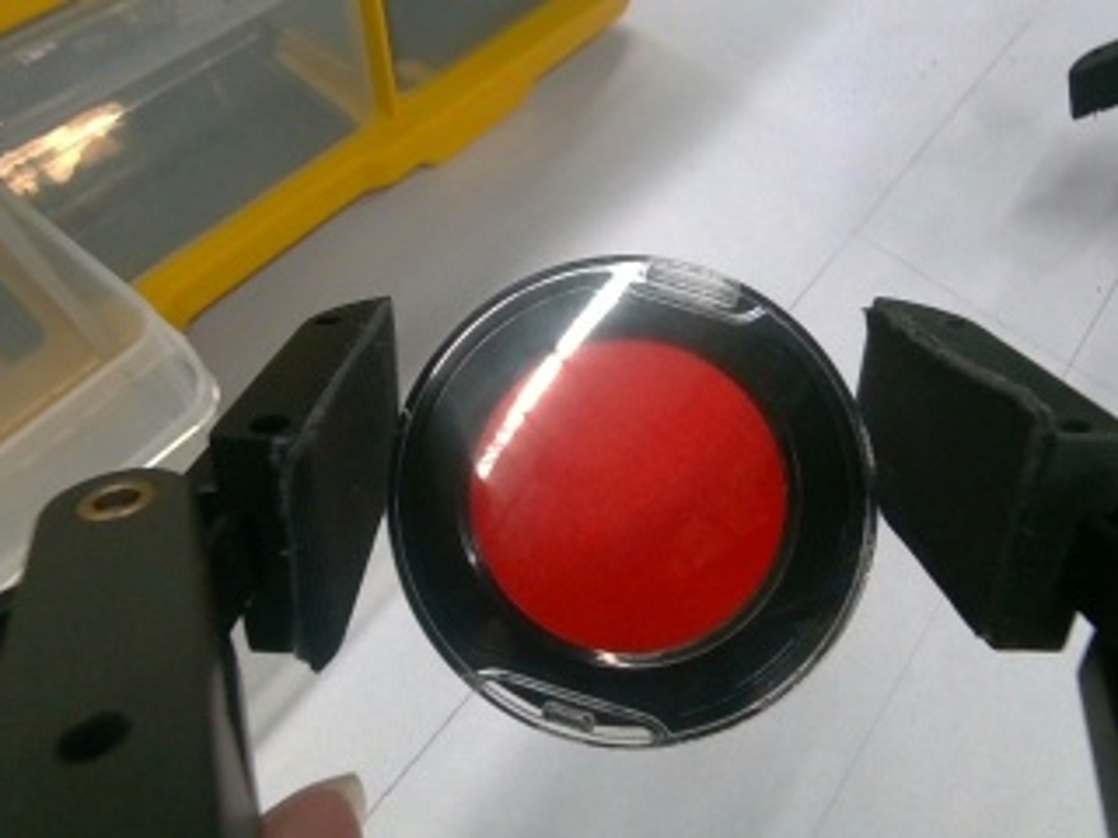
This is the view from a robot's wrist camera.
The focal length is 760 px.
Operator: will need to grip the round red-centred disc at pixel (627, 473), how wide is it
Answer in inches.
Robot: about 1.4 in
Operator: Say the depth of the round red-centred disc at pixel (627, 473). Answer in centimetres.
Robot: about 8.6 cm
